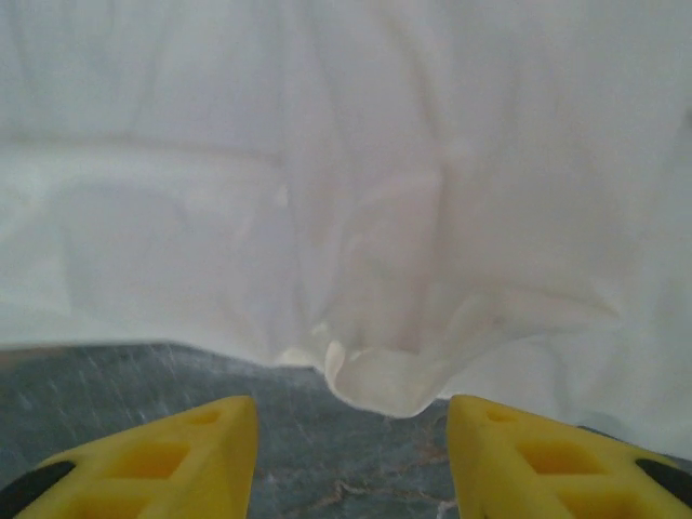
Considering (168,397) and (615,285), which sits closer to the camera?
(615,285)

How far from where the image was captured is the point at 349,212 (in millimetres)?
173

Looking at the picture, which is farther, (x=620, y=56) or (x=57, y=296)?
(x=57, y=296)

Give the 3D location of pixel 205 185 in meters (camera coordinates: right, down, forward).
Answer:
(-0.062, -0.030, 0.182)

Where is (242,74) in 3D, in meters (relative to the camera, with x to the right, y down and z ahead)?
(-0.044, -0.074, 0.170)

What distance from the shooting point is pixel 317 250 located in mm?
179

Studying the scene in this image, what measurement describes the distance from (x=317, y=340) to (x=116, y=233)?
10.5 centimetres

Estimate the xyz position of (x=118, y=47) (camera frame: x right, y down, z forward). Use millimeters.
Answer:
(-98, -88, 177)

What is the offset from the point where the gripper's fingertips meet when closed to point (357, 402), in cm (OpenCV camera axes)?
(0.3, 2.9, 9.2)

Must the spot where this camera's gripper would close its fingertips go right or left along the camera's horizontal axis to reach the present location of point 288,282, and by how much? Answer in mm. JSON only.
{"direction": "left", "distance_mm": 27}

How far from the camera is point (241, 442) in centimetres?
8.1

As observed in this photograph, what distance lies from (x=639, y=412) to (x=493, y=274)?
0.269ft

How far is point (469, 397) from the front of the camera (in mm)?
87

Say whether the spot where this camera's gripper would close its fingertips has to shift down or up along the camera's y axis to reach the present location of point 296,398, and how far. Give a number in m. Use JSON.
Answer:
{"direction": "down", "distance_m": 0.030}

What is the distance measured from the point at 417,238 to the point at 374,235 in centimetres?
1.8

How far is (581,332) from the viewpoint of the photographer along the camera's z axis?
167 millimetres

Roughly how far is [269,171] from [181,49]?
0.203 feet

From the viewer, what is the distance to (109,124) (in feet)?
0.60

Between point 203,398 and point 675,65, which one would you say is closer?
point 675,65

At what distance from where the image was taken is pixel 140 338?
0.659 ft

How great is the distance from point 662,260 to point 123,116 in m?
0.23

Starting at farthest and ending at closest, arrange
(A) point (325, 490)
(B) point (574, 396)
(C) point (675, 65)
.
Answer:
(A) point (325, 490), (B) point (574, 396), (C) point (675, 65)

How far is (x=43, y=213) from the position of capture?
0.20 m

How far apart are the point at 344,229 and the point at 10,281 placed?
6.70 inches

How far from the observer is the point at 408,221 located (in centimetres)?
17.0

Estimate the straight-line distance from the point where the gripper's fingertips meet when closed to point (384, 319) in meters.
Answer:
0.09

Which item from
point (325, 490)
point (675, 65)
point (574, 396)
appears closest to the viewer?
point (675, 65)
